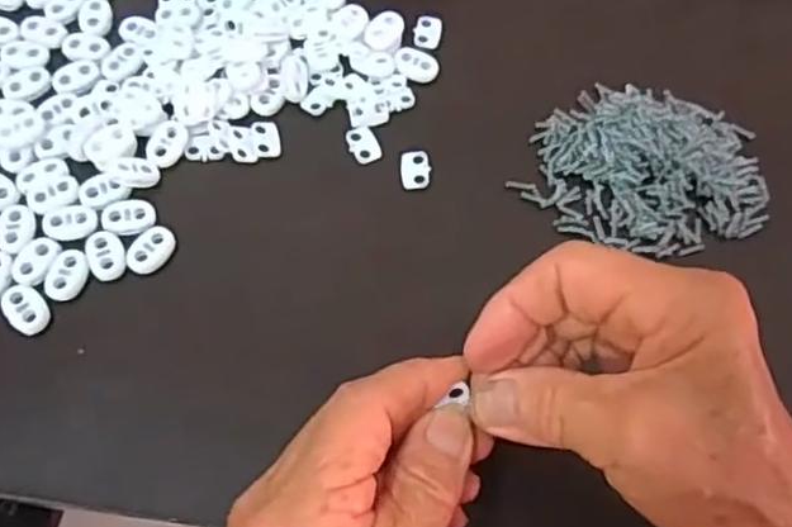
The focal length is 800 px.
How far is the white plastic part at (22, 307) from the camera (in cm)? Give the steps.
Opposite edges: (8, 287), (42, 332)
Physical size ≈ 2.3 cm
Size in the image = √((42 − 8)² + (332 − 287)²) = 56 px
Depth = focal length × physical size ÷ size in the image = 800 × 2.3 ÷ 56 = 32.9 cm
